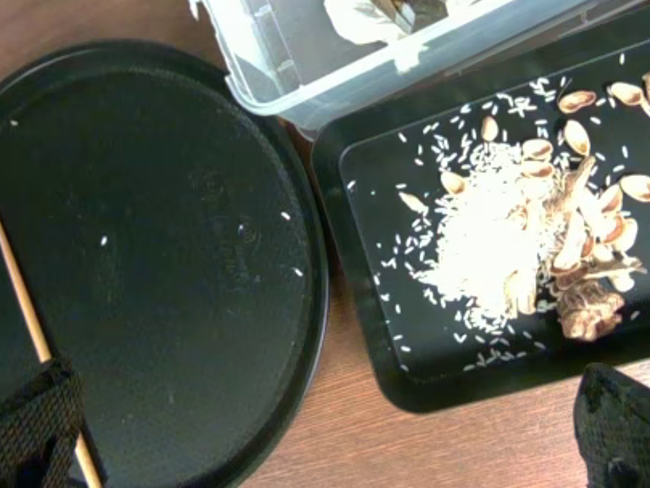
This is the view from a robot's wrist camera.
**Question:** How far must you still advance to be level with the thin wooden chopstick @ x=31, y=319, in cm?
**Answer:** 26.4cm

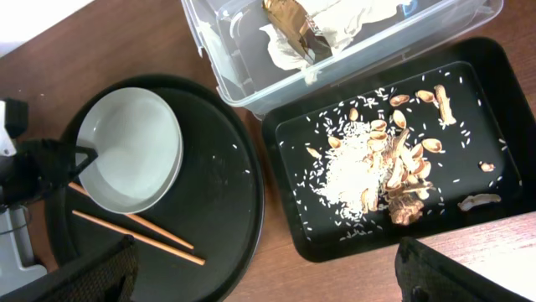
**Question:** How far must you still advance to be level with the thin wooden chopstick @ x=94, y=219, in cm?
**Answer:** 26.9cm

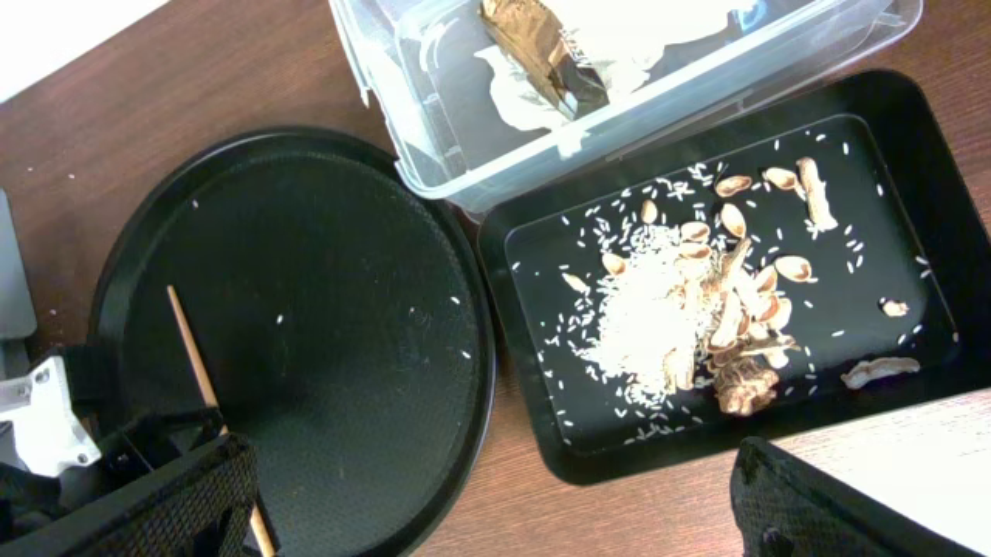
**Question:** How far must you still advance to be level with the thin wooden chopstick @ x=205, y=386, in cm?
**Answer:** 26.8cm

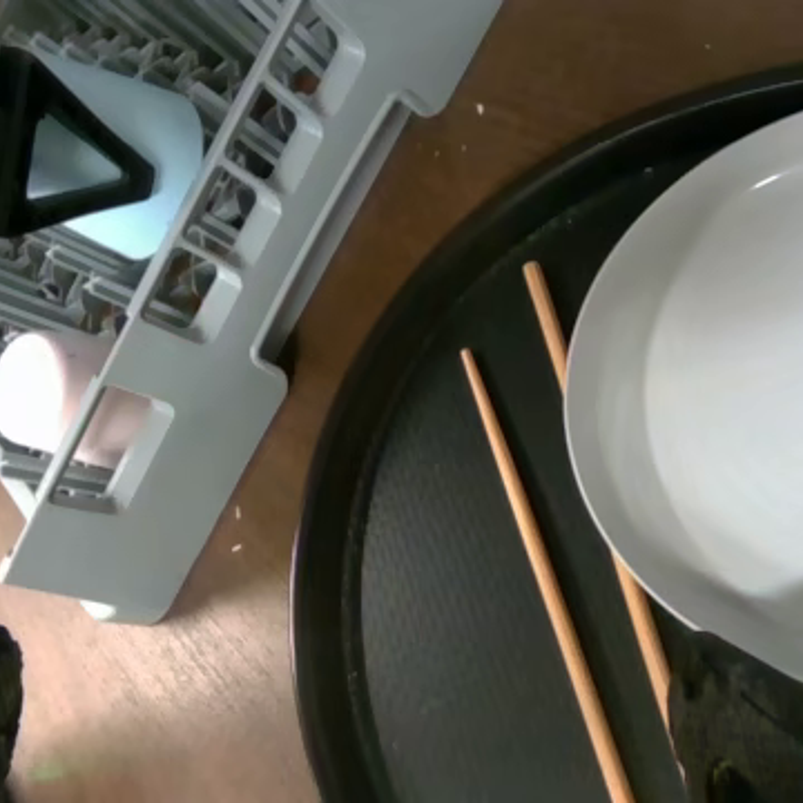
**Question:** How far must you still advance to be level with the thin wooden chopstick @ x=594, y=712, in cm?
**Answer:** 11.4cm

